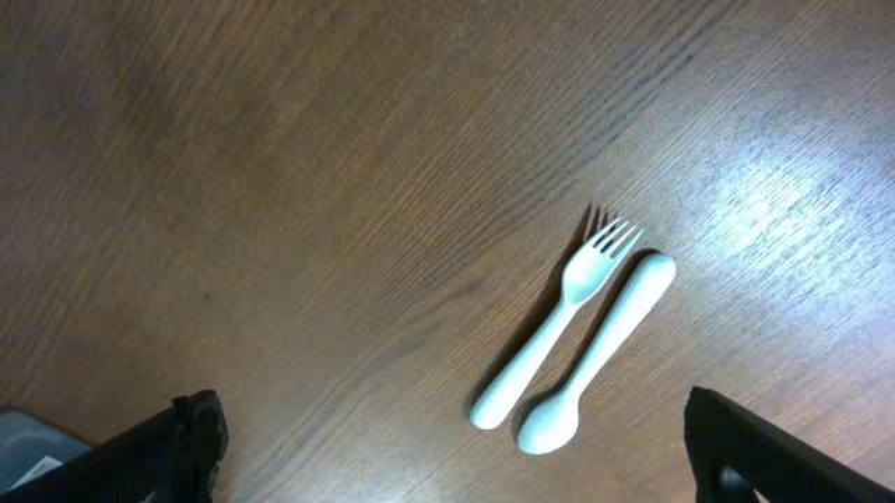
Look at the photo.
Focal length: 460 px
With the gripper as reference, the white fork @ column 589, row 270 sits to the right.
With respect to the fingers, the white spoon @ column 551, row 421 is located on the right.
Only counting the approach direction, the white fork is forward of the fingertip plane by 16 centimeters.
The gripper's remaining advance to be level with the white spoon @ column 551, row 421 is 15 centimeters.
